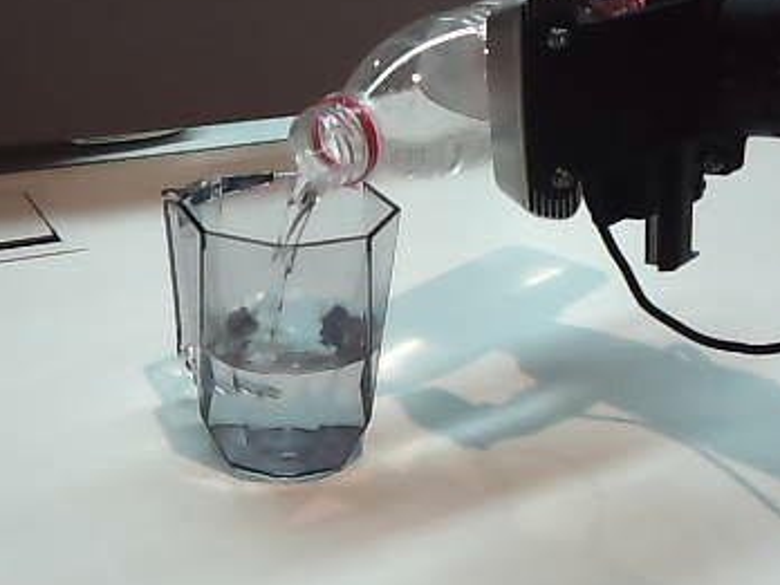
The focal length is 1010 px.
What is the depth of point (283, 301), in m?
0.36
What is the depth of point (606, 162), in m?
0.36
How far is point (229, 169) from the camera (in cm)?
74.3
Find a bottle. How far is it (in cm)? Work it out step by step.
Position in the image: (406, 119)
Opposite edges: (292, 138), (486, 82)
Span in pixels = sqrt((486 - 292)^2 + (138 - 82)^2) = 202 px
True span: about 7.3 cm
Distance = focal length * true span / span in pixels = 1010 * 7.3 / 202 = 36.5 cm
